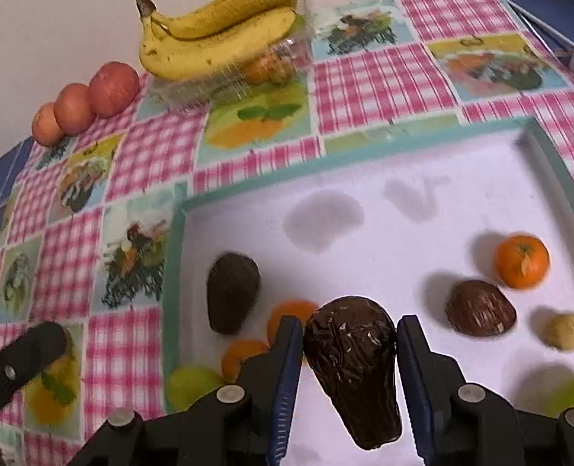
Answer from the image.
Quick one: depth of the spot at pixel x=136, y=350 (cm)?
about 27.4 cm

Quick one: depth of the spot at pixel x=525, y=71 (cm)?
about 26.2 cm

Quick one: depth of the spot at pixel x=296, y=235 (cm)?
about 26.5 cm

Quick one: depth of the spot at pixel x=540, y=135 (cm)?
about 20.8 cm

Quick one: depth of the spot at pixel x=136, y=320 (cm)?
about 28.7 cm

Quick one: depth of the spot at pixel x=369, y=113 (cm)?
about 29.1 cm

